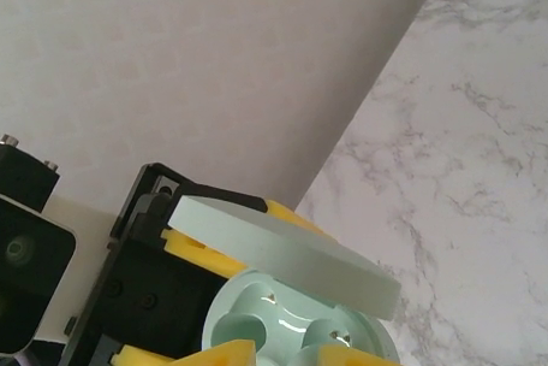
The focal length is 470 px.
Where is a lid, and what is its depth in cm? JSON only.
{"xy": [275, 247], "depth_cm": 8.5}
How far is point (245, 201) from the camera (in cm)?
15.3
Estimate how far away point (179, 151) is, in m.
0.681
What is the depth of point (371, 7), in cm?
72.4
